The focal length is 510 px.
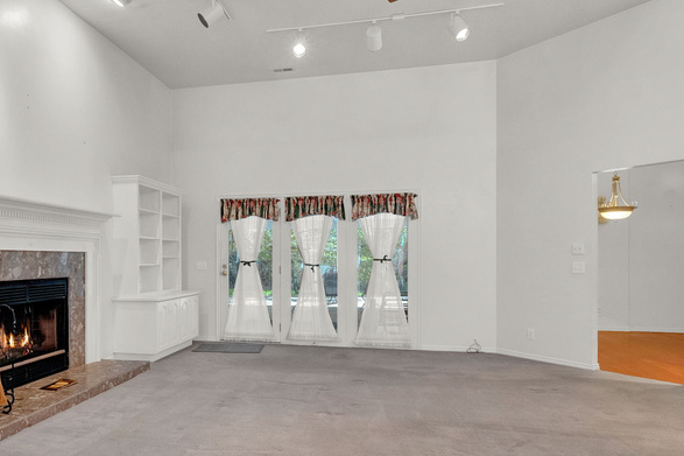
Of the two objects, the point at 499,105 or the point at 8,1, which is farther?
the point at 499,105

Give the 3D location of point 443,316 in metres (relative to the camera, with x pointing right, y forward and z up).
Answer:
(1.28, 6.97, -1.19)

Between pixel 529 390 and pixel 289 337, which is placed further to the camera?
pixel 289 337

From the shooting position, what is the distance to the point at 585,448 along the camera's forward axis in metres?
3.46

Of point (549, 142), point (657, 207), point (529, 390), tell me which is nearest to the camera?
point (529, 390)

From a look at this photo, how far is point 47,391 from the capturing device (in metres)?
3.92

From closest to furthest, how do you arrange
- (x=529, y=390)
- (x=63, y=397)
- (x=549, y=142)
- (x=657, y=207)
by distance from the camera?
(x=63, y=397)
(x=529, y=390)
(x=549, y=142)
(x=657, y=207)

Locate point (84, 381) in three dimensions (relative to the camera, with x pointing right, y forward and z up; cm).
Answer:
(-236, 426, -141)

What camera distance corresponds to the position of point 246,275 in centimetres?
724

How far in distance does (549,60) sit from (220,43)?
12.7 ft

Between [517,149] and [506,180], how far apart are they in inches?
15.5

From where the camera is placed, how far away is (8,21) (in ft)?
13.2

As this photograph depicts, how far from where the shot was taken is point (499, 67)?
23.2ft

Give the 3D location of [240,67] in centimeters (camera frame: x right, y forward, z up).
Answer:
(-140, 678, 215)

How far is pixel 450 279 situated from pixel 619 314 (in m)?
3.94

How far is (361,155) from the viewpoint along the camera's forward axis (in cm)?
724

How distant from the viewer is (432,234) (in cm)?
707

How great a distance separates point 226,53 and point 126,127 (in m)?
1.56

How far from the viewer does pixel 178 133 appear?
24.6 feet

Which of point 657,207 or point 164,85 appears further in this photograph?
point 657,207

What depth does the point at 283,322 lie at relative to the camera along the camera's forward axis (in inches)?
283

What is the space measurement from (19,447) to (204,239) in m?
4.58

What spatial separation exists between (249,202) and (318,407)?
384 cm
